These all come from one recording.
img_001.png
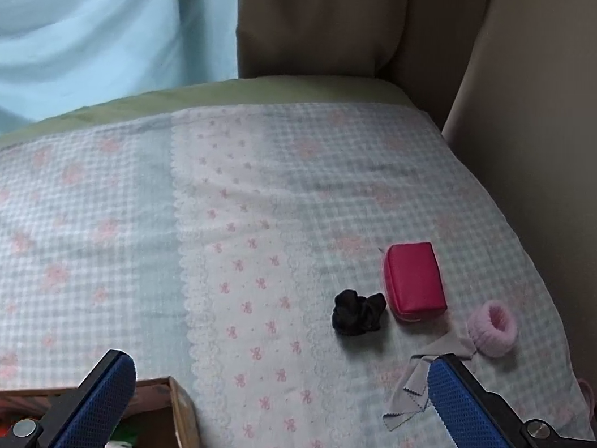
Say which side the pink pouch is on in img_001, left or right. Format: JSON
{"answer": "right"}
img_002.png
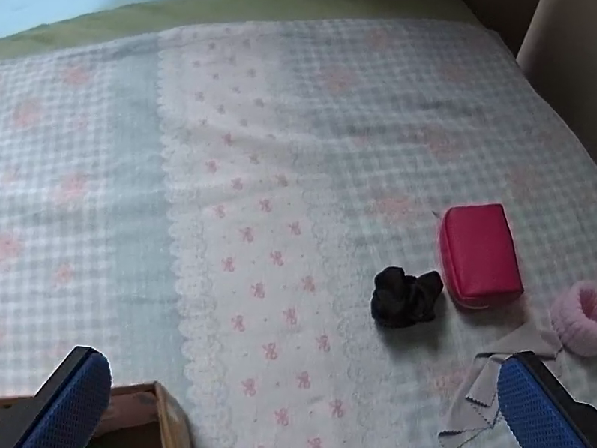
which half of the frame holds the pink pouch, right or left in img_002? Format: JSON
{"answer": "right"}
